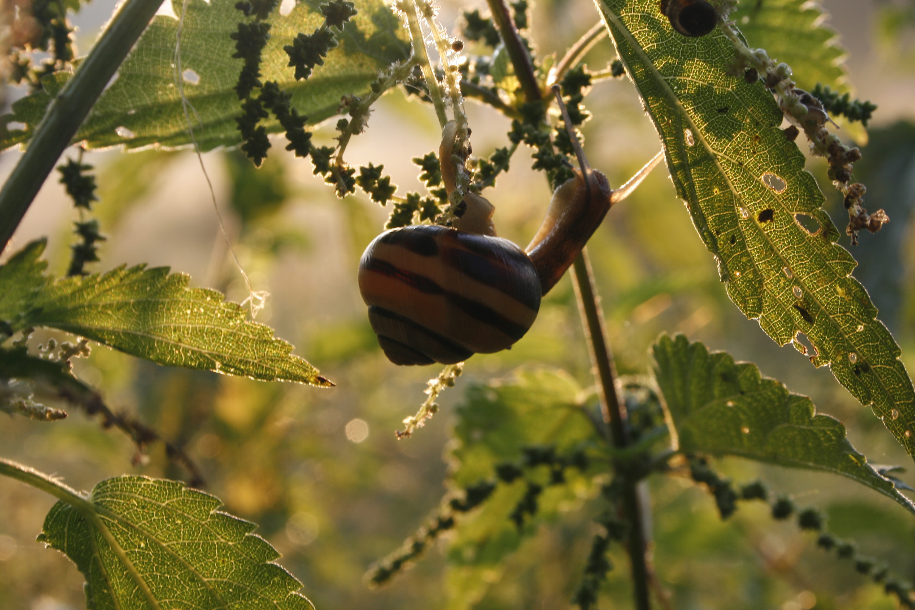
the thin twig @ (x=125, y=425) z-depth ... 138 mm
